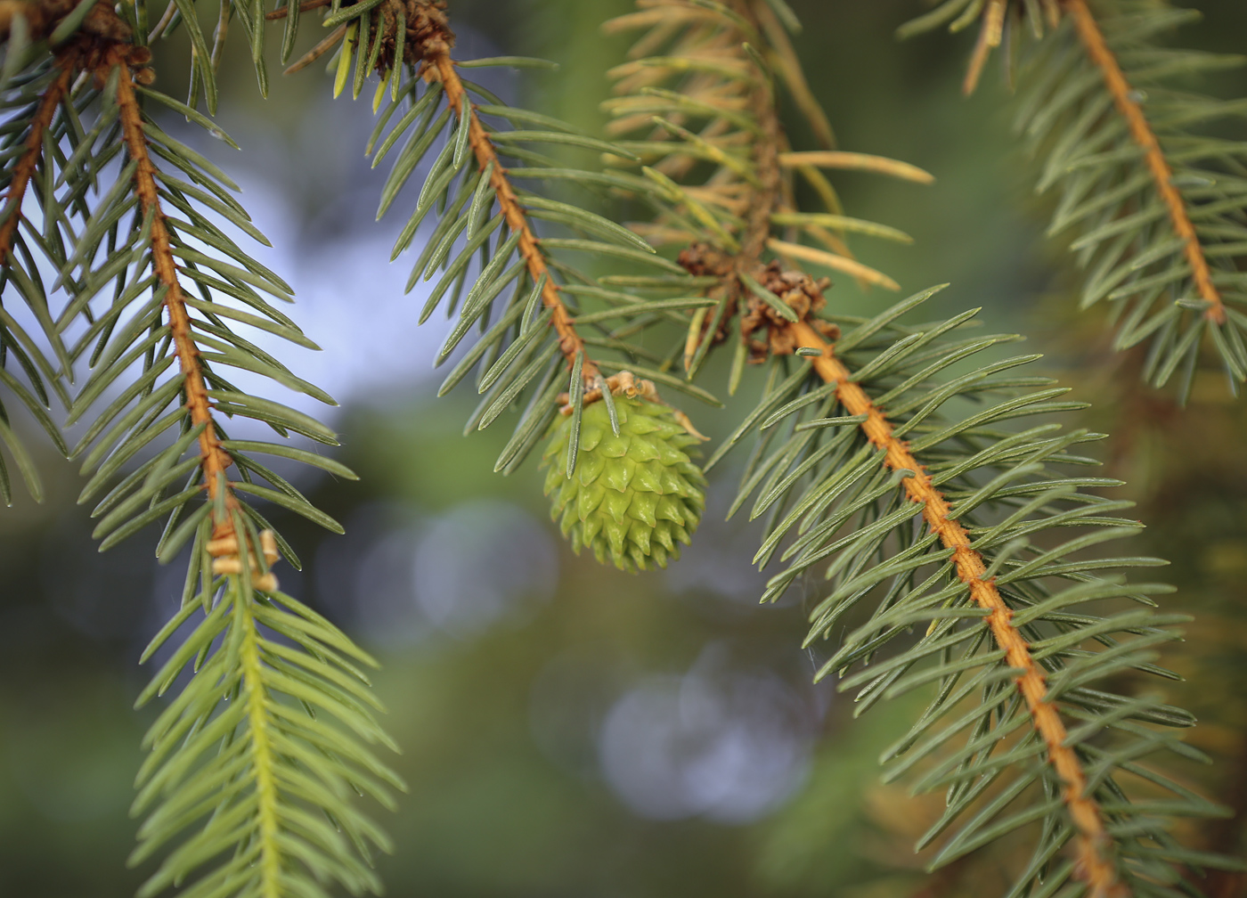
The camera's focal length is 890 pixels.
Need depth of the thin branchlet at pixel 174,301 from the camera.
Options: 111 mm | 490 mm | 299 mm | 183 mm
111 mm

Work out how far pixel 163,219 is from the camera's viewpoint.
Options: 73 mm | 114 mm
114 mm

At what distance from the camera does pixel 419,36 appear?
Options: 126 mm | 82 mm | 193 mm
126 mm

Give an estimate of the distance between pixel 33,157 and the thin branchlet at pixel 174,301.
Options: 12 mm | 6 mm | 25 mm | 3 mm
25 mm

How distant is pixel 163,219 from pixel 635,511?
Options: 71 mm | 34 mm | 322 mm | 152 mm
71 mm

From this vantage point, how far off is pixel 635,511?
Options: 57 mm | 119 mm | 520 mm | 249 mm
119 mm

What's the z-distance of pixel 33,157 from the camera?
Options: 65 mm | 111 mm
111 mm

